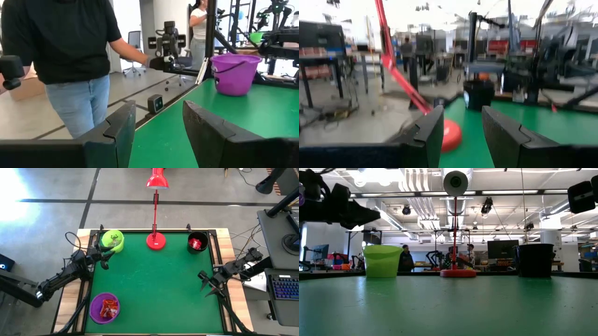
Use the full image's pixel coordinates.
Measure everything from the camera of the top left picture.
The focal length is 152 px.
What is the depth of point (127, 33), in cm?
424.2
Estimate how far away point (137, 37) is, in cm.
417.7
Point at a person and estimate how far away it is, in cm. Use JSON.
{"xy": [70, 46], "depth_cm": 58.6}
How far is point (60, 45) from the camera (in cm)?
56.5
